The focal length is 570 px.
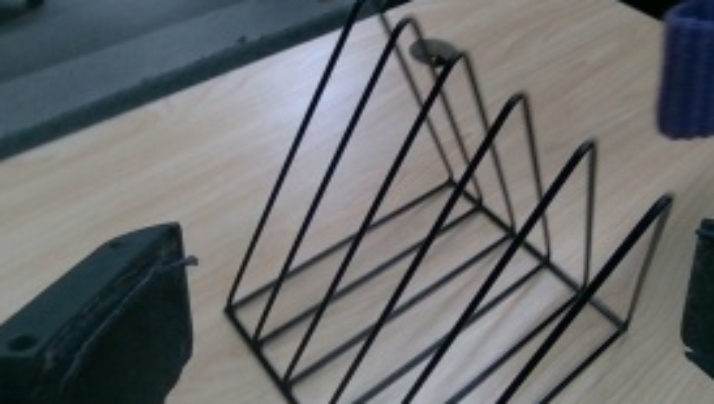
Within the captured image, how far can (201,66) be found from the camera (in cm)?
147.5

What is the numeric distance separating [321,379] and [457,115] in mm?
261

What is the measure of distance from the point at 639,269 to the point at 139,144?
0.376m

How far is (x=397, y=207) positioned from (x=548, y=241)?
10.8 cm

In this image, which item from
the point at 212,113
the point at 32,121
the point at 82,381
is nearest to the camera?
the point at 82,381

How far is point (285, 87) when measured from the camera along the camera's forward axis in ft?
1.627

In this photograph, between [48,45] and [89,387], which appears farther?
[48,45]

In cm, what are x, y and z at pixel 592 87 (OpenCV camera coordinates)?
(22.0, -10.7, 52.0)

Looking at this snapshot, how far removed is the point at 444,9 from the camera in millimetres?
602

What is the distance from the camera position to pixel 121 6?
165.3 centimetres

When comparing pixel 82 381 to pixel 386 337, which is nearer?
pixel 82 381

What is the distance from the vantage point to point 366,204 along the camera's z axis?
407mm

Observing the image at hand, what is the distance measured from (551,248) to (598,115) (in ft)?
0.553

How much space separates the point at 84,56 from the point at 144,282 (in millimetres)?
1607

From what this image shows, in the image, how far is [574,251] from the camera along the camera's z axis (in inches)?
15.23

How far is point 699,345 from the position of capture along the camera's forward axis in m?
0.088

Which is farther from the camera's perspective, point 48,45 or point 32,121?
point 48,45

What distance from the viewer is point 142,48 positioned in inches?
59.93

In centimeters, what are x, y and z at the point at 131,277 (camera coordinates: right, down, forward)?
(-3.0, 1.0, 7.7)

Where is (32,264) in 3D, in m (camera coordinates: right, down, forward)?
(-0.204, 0.040, 0.361)

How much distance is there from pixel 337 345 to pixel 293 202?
4.67 inches

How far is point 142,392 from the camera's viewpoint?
0.078 metres

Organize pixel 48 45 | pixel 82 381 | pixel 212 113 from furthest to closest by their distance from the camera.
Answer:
pixel 48 45 → pixel 212 113 → pixel 82 381
